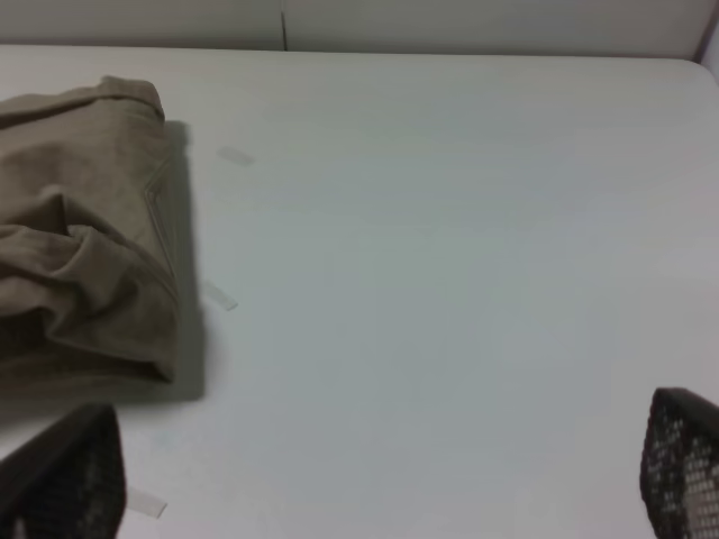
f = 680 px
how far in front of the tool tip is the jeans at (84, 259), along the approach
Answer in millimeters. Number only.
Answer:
246
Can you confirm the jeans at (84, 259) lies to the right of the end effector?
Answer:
Nope
